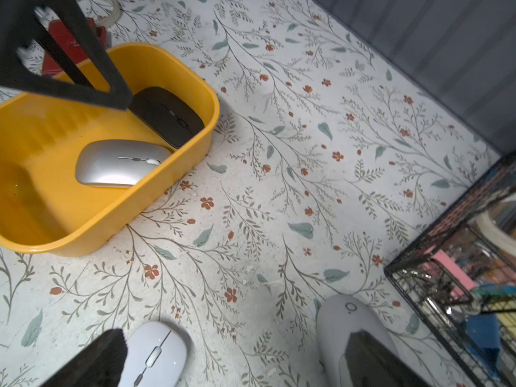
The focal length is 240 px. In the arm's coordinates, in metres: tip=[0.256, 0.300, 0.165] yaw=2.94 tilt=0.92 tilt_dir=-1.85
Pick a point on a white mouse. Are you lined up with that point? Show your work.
White mouse: pixel (153, 362)
Where the gripper would land if it went straight down: (222, 336)
Gap right in the picture ≈ -0.059 m
Gap up in the picture ≈ -0.019 m
Picture right, in the arm's axes = (cos(yaw), sin(yaw)) = (cos(2.94), sin(2.94)) = (-0.980, 0.200)
Picture up, in the arm's axes = (-sin(yaw), cos(yaw)) = (-0.200, -0.980)
Move = gap right * picture right + gap up * picture up = -0.059 * (-0.980, 0.200) + (-0.019) * (-0.200, -0.980) = (0.062, 0.007) m
Goal = tip + move = (0.256, 0.300) + (0.062, 0.007) = (0.318, 0.307) m
Length of the move = sqrt(0.062^2 + 0.007^2) = 0.062 m
Lined up (within 0.02 m)? 0.062 >= 0.02, so no
